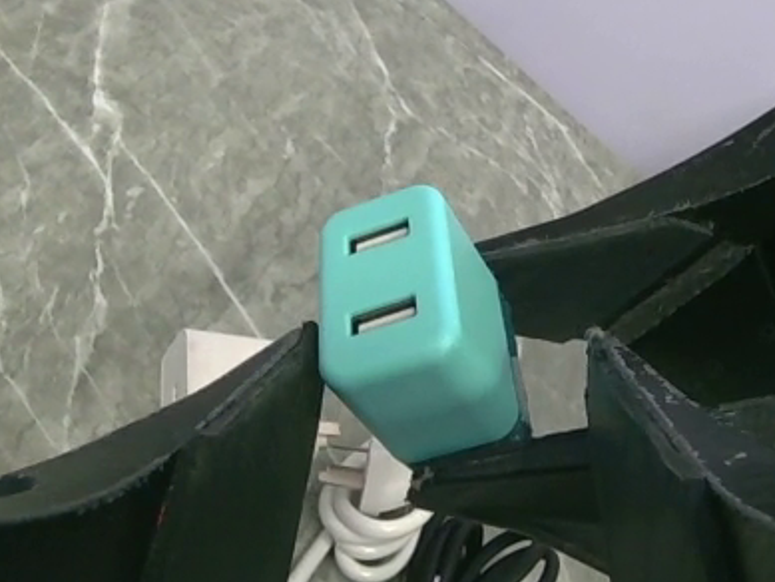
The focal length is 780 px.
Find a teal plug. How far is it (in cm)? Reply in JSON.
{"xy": [417, 341], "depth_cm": 12.8}
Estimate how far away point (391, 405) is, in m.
0.135
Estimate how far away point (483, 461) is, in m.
0.146
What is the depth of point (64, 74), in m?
0.391
